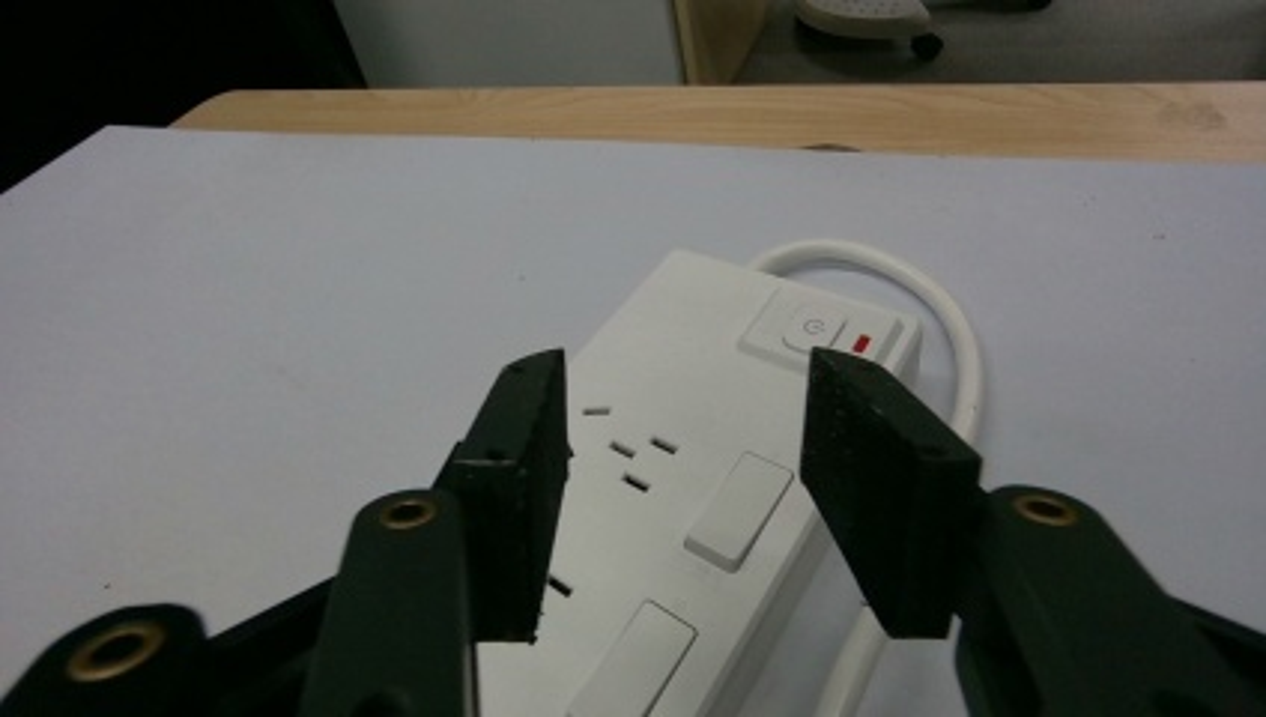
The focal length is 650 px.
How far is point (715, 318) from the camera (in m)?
0.195
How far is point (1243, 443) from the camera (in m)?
0.162
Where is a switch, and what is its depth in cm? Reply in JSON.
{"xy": [727, 527], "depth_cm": 14.8}
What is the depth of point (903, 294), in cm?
21.9
